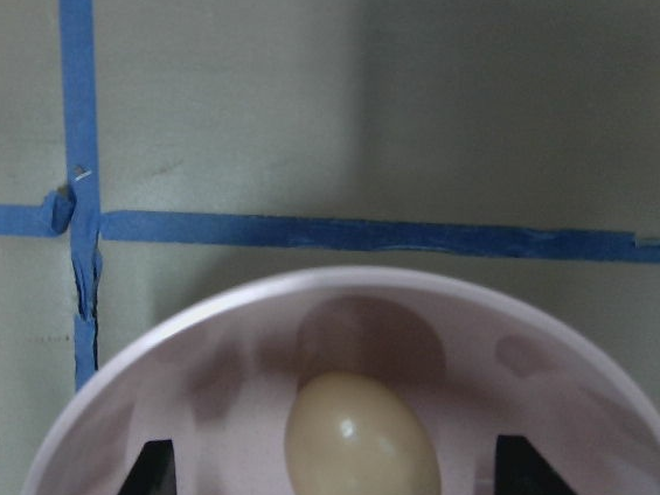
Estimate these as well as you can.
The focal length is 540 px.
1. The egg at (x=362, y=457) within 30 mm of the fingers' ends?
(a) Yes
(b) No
a
